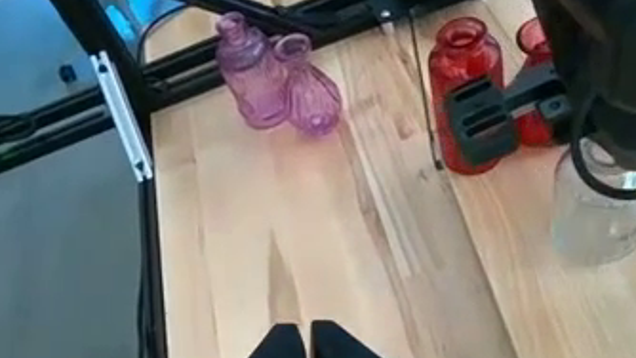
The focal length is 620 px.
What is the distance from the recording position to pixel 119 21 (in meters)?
0.711

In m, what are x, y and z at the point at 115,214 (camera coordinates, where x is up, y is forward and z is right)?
(-0.107, 1.848, -0.625)

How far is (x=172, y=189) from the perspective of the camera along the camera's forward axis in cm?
69.1

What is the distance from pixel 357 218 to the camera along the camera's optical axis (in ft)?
1.979

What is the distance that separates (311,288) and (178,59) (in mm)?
382

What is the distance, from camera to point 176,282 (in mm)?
611

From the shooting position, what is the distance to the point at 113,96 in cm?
70.4

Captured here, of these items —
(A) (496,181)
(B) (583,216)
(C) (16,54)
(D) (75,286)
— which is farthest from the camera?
(C) (16,54)

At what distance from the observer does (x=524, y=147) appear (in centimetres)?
55.0

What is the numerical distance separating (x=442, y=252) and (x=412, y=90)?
0.202m

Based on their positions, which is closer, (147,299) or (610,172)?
(610,172)

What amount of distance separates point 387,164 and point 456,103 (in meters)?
0.248

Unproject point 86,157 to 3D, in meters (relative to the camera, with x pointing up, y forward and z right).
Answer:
(0.076, 2.048, -0.789)

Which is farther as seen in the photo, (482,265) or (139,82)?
(139,82)

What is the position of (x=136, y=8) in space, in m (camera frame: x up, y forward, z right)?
(0.247, 0.900, -0.266)

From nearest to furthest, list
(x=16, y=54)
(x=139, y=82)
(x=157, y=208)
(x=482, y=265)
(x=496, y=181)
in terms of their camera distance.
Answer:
(x=482, y=265) → (x=496, y=181) → (x=157, y=208) → (x=139, y=82) → (x=16, y=54)

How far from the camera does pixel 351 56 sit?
0.744m

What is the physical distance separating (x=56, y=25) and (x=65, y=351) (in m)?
1.554

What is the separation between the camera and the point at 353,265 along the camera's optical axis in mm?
573

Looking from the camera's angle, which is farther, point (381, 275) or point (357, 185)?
point (357, 185)

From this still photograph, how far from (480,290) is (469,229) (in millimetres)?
55

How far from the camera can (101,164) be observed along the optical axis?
6.577 feet

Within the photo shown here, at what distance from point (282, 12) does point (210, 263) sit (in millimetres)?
304
